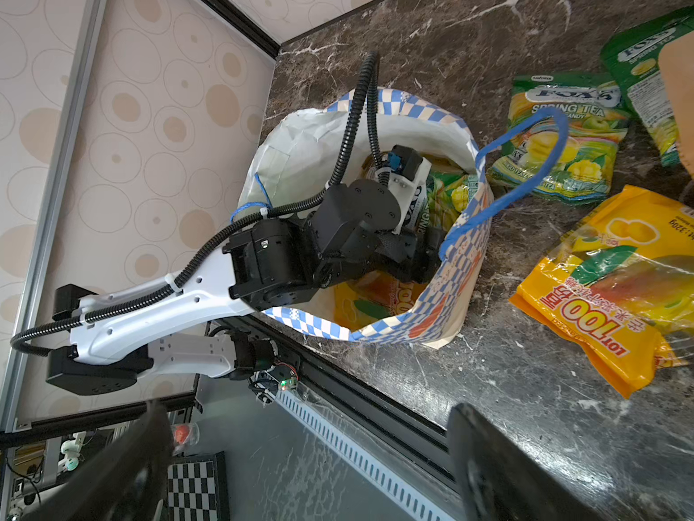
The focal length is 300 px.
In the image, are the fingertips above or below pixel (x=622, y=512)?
In the image, the fingertips are above pixel (x=622, y=512).
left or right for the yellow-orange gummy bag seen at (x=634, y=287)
For the yellow-orange gummy bag seen at (x=634, y=287), it's right.
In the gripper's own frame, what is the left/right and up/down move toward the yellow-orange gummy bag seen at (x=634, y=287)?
The sideways and vertical offset from the gripper's axis to the yellow-orange gummy bag seen at (x=634, y=287) is 313 millimetres right and 72 millimetres down.
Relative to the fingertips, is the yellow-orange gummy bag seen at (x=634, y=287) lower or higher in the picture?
The yellow-orange gummy bag seen at (x=634, y=287) is higher in the picture.
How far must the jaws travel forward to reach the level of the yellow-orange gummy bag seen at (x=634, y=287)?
About 177 millimetres along the axis.
